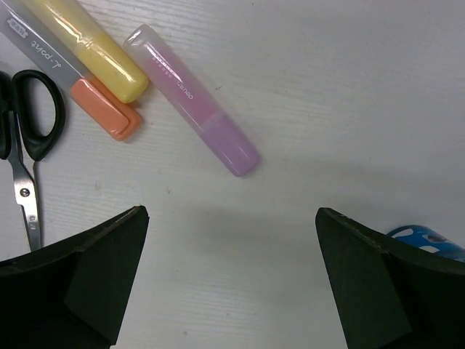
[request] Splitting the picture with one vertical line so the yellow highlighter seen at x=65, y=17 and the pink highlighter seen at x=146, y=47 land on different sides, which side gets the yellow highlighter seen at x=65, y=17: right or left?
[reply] Left
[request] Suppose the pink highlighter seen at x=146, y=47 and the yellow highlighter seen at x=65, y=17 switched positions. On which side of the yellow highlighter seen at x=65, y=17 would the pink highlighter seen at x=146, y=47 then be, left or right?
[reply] Left
